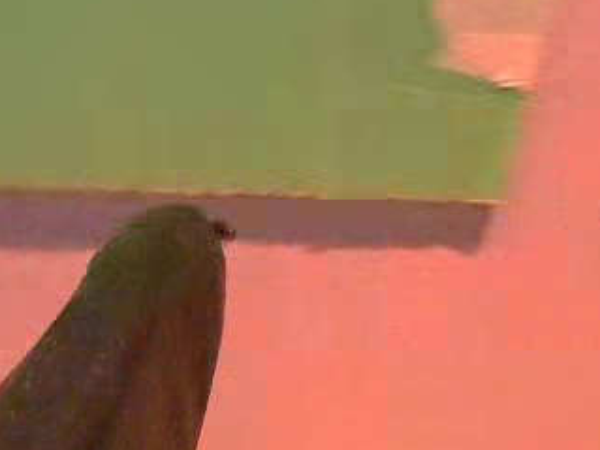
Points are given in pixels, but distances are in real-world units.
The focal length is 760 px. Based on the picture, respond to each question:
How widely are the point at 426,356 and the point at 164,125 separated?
6.32 inches

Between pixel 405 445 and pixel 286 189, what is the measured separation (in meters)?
0.166

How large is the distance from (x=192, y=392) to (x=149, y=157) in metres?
0.196

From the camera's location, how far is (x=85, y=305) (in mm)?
76

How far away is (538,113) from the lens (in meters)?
0.270

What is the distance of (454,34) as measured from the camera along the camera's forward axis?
250 millimetres

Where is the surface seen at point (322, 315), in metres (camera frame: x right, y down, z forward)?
(0.011, 0.039, 0.329)

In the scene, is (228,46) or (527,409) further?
(527,409)

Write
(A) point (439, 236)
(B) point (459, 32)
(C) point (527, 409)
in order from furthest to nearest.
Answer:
(C) point (527, 409) → (A) point (439, 236) → (B) point (459, 32)

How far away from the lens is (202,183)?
281 mm

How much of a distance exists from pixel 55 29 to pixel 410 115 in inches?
4.72

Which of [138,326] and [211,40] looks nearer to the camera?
[138,326]

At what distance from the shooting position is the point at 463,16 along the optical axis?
0.246m

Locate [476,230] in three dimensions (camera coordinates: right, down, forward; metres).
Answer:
(0.073, 0.002, 0.306)

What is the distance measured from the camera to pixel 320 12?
0.245 metres

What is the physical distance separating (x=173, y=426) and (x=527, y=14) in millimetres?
209

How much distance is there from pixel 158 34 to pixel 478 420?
0.241 metres

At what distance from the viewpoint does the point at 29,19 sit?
246 millimetres

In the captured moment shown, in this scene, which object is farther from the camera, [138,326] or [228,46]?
[228,46]

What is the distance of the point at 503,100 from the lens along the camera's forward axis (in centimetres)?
26.4

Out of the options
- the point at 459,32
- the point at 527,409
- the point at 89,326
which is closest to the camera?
the point at 89,326

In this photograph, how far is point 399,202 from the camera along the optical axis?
296mm

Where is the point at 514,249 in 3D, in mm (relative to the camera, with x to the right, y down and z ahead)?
(90, 10, 312)
